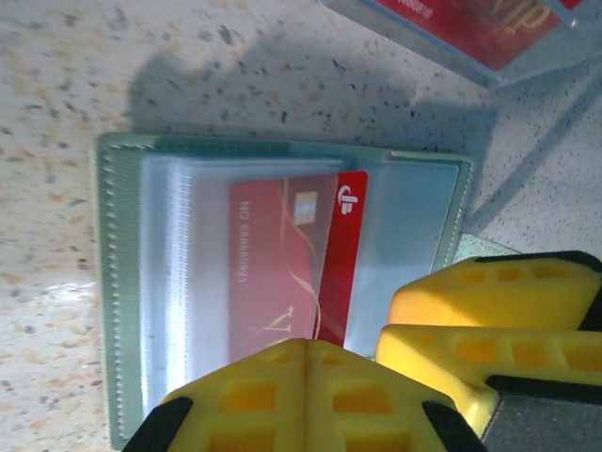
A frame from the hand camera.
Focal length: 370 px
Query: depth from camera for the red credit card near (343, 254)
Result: approximately 13.7 centimetres
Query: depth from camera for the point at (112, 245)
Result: approximately 9.7 centimetres
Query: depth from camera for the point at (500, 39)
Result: approximately 13.4 centimetres
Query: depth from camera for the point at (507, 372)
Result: approximately 8.4 centimetres
